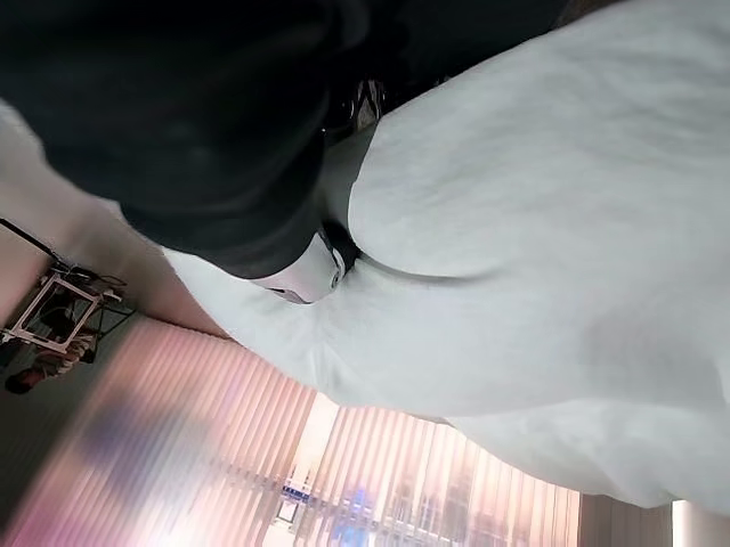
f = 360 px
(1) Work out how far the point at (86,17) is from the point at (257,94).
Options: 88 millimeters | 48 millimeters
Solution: 48 millimeters
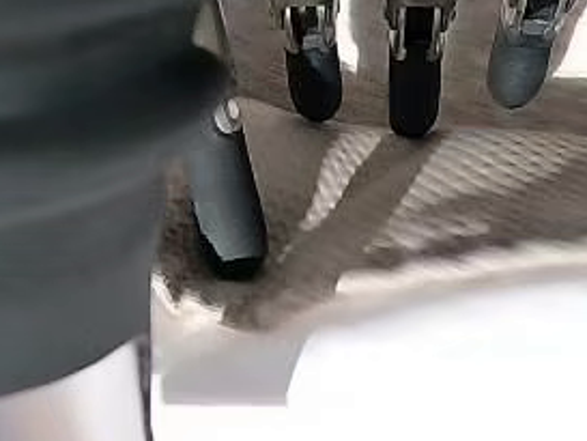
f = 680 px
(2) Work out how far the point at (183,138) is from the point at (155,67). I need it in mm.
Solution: 7 millimeters
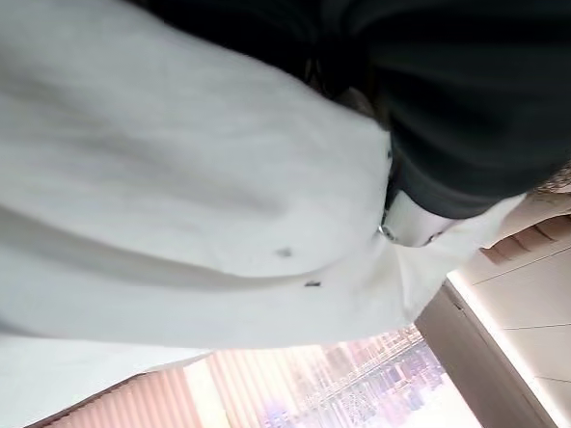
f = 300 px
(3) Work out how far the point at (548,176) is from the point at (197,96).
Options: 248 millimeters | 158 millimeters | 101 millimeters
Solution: 101 millimeters
